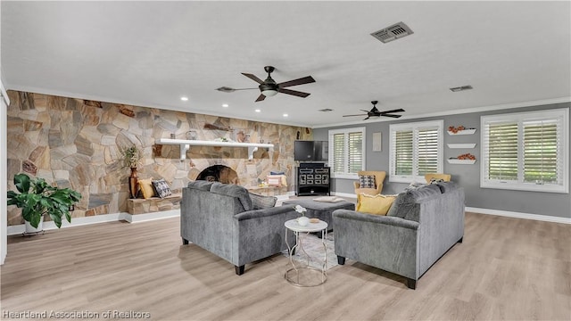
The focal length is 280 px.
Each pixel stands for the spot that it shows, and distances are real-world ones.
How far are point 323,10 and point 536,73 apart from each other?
3590 mm

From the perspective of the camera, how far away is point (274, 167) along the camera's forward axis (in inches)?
355

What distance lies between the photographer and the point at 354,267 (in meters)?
3.37

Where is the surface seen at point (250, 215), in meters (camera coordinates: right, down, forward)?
(-0.40, 0.62, 3.21)

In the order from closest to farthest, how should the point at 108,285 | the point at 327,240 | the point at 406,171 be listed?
the point at 108,285 < the point at 327,240 < the point at 406,171

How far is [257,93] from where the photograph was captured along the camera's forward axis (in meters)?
5.28

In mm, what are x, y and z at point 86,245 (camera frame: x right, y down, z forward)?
(-2883, 1238, 4133)

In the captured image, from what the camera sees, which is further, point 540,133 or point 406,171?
point 406,171

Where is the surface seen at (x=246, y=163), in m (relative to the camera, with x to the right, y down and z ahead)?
(-1.12, 0.09, 8.21)

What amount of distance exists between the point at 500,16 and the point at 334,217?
251 cm

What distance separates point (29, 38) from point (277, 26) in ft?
8.25

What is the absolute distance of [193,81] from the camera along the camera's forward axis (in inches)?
177

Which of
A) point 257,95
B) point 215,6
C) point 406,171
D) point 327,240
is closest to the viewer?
point 215,6

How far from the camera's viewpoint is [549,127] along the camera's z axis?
18.8ft

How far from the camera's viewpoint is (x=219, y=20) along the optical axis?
2506 millimetres

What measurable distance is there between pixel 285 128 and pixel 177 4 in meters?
7.18

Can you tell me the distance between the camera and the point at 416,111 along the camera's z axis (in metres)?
7.09

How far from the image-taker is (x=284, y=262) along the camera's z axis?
11.4 ft

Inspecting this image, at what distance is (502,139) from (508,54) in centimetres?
380

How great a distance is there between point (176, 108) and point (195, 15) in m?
4.56

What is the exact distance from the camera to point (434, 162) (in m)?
7.30

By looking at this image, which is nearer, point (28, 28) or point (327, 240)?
point (28, 28)

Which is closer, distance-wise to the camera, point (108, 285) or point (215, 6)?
point (215, 6)
